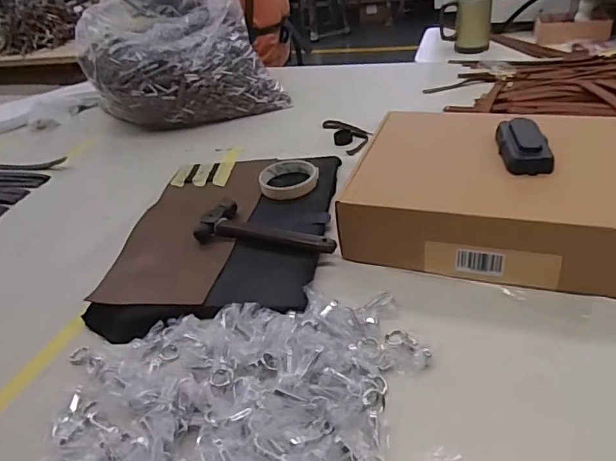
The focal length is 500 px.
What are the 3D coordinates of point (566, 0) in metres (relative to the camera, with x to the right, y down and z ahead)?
(0.647, -0.575, 1.244)

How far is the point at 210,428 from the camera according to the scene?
418 mm

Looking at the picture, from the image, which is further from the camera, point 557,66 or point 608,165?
point 557,66

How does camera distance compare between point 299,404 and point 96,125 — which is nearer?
point 299,404

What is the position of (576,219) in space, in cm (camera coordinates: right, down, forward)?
(27.5, -1.2, 50.7)

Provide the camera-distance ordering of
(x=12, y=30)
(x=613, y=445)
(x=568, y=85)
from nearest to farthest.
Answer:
(x=613, y=445)
(x=568, y=85)
(x=12, y=30)

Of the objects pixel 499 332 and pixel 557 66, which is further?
pixel 557 66

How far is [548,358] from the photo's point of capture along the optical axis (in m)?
0.46

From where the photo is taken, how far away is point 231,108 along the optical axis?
1.01 meters

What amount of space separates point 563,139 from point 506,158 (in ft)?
0.31

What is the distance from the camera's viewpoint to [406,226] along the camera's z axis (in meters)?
0.56

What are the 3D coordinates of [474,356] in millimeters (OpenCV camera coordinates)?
(162, 122, 482)

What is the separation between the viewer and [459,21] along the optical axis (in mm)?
1235

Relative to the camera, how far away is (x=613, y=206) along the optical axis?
0.50 metres

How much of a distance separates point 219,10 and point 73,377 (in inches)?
33.14

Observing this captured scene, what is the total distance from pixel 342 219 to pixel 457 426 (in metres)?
0.26

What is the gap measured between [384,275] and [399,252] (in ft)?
0.10

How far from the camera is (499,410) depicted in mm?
438

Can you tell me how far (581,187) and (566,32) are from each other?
907 mm

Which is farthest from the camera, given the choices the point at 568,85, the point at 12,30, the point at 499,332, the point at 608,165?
the point at 12,30

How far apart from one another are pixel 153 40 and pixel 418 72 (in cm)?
56.6

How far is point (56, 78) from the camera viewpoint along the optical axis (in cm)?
164.6

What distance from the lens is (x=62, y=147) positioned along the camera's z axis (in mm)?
1128
